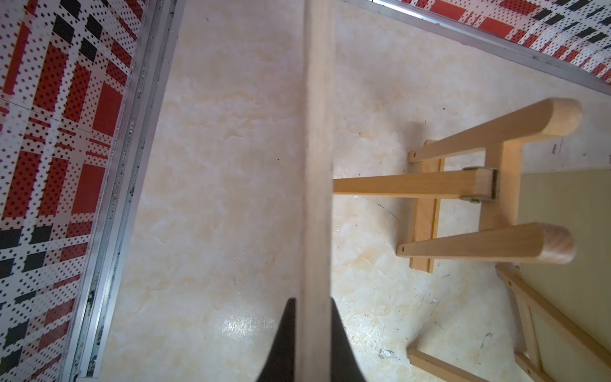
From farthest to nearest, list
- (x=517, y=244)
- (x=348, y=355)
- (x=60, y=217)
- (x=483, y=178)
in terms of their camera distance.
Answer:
1. (x=60, y=217)
2. (x=483, y=178)
3. (x=517, y=244)
4. (x=348, y=355)

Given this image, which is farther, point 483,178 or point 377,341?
point 377,341

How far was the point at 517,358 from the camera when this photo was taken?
0.39m

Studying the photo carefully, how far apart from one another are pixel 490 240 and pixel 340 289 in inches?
9.53

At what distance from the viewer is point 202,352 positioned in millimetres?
310

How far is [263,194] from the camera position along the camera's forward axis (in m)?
0.34

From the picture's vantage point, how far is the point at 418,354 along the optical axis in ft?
1.14

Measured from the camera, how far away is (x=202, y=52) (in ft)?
1.09

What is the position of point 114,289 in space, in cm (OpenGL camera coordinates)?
(-27.8, -13.4, -30.6)

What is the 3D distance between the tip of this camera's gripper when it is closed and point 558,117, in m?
0.17

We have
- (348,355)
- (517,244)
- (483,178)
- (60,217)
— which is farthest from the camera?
(60,217)

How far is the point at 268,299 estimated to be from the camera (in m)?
0.33

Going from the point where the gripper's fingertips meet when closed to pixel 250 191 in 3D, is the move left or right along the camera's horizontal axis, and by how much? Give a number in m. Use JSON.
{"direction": "left", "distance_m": 0.090}

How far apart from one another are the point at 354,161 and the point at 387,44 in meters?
0.21

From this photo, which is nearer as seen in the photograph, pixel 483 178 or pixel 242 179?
pixel 483 178

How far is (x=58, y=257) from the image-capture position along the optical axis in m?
0.29

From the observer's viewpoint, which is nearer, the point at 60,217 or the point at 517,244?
the point at 517,244

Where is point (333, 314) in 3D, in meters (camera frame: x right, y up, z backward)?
(0.010, -0.045, -0.082)

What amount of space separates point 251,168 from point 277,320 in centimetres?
22.1

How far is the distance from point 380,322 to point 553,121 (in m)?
0.34

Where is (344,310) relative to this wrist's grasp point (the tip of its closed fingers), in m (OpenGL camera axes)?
(0.057, -0.134, -0.252)

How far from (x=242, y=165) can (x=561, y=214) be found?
0.41 metres

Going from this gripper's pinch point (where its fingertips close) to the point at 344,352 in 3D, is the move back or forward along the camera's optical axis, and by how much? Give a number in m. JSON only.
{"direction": "back", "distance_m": 0.031}

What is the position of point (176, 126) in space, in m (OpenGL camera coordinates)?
(-0.197, 0.088, -0.320)

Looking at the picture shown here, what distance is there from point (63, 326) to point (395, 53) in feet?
2.20

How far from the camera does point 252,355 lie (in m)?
0.32

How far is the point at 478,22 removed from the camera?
44.2cm
